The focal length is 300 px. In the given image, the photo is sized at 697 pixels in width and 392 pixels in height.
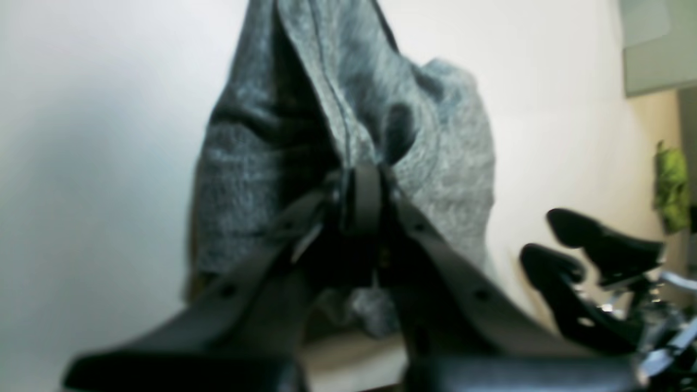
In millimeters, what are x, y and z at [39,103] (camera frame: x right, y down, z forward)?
(-127, -38, 116)

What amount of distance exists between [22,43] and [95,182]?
60mm

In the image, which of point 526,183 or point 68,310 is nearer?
point 68,310

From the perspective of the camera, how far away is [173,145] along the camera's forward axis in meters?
0.140

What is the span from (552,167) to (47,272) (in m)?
0.469

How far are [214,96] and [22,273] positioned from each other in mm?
106

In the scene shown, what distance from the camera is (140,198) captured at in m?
0.132

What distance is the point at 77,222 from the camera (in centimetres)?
12.0

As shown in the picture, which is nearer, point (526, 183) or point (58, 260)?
point (58, 260)

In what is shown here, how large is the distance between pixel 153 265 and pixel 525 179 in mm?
361

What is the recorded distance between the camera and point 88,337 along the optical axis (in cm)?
12.1

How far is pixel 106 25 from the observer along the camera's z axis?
13.0cm

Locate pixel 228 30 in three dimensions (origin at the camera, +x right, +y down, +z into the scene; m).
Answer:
(-0.067, -0.090, 0.157)

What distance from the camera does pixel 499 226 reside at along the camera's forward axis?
30.9 cm

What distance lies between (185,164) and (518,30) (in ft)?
1.262

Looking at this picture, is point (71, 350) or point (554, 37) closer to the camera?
point (71, 350)

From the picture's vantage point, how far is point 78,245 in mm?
120

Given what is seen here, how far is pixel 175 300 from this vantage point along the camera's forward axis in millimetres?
139

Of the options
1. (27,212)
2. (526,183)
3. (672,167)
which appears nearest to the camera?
(27,212)

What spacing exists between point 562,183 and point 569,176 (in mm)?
29

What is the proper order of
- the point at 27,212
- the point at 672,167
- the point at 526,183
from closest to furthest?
1. the point at 27,212
2. the point at 526,183
3. the point at 672,167

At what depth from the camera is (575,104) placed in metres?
0.427

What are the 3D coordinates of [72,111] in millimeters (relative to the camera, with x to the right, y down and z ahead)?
(-118, -36, 122)
